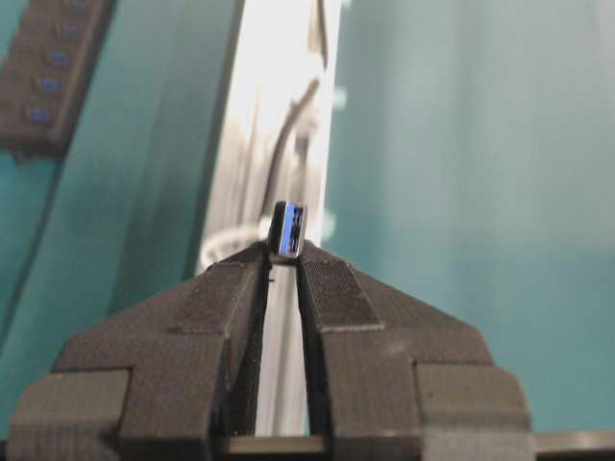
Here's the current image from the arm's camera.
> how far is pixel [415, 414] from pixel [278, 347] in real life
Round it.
Approx. 23 centimetres
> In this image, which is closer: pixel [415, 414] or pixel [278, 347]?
Pixel [415, 414]
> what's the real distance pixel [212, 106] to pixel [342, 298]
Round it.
Approx. 30 centimetres
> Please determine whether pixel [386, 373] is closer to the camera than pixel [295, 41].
Yes
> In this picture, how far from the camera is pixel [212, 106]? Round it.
Approx. 38 centimetres
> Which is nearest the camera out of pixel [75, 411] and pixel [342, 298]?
Pixel [75, 411]
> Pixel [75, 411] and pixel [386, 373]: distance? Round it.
Approx. 4 centimetres
